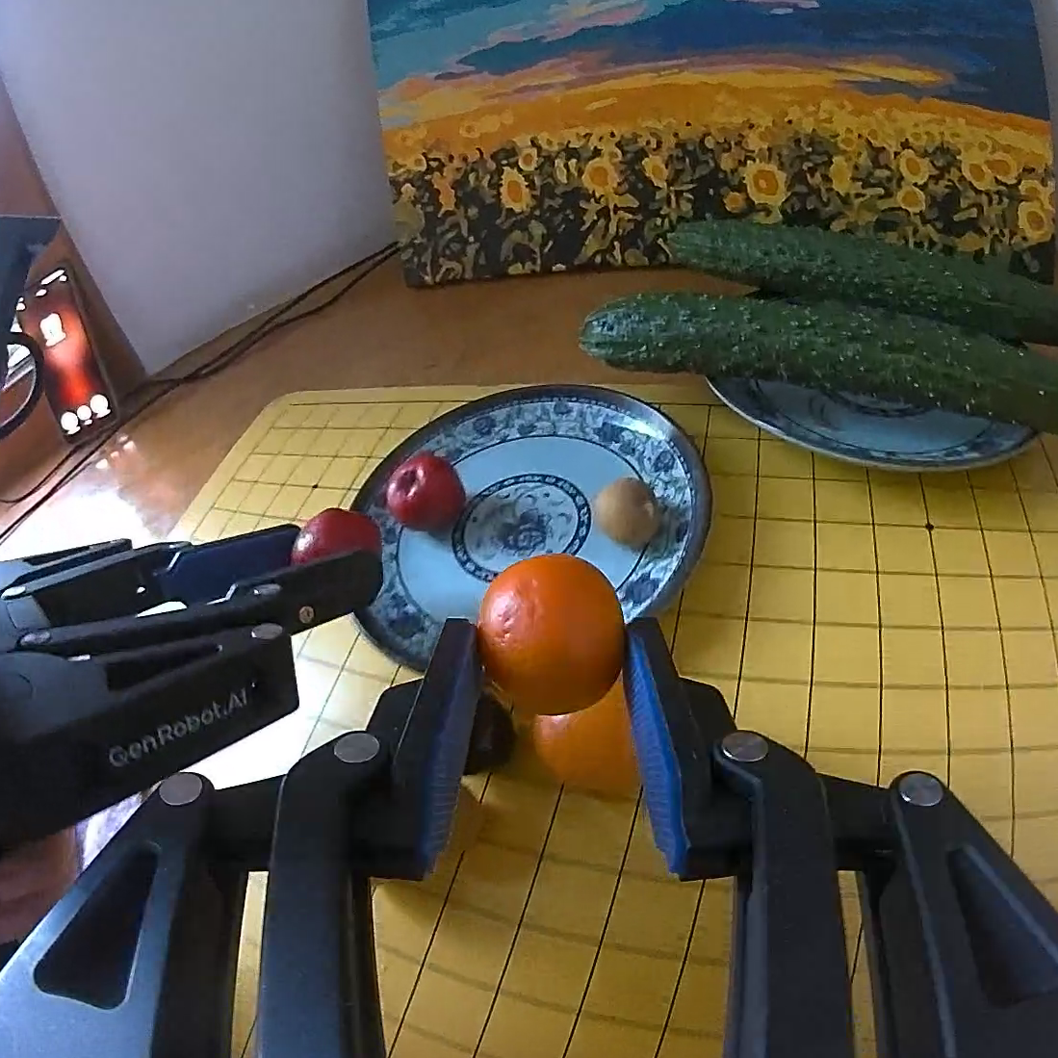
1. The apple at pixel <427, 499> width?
Approx. 3.0 centimeters.
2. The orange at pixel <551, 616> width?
Approx. 2.9 centimeters.
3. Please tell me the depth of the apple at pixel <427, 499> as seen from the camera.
Approx. 22.5 centimeters.
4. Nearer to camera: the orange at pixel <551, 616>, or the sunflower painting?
The orange.
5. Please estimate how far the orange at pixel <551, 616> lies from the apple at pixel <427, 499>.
Approx. 12.4 centimeters.
